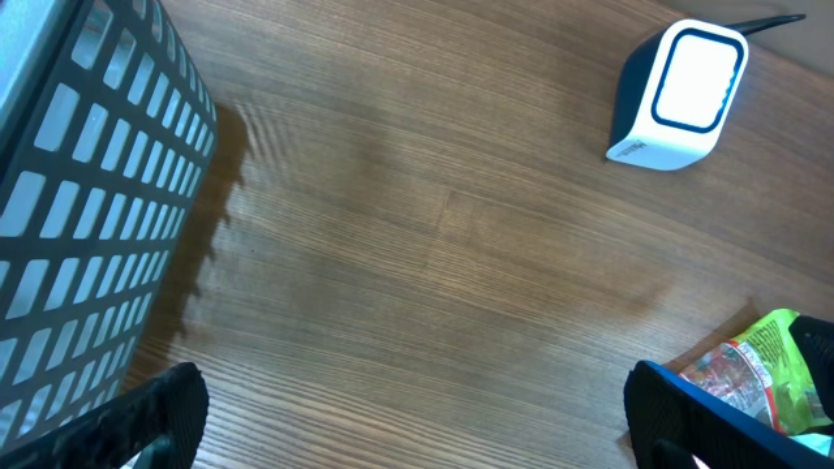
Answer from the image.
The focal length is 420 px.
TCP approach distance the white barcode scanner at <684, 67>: 0.341 meters
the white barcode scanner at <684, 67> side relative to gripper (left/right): right
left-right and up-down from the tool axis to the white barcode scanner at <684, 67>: right by 0.243 meters, then up by 0.042 meters
